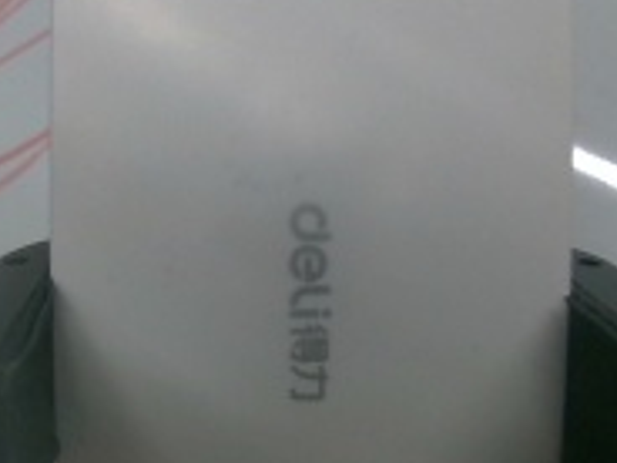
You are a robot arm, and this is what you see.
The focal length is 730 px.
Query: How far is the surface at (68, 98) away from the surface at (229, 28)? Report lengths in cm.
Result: 2.0 cm
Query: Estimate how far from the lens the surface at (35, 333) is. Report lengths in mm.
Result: 75 mm
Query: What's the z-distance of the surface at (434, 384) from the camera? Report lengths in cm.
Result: 8.4 cm
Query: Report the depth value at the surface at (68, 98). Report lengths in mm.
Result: 82 mm
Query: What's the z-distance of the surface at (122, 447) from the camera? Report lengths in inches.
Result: 3.2 in
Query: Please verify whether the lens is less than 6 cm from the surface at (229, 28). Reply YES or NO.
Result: NO
